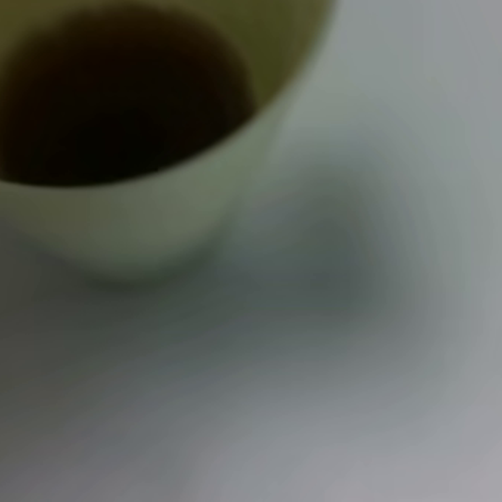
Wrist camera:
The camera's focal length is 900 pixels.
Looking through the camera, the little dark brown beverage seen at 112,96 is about 21.6 centimetres away.
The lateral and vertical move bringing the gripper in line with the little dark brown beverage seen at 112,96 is 3.4 centimetres to the left and 0.2 centimetres up.
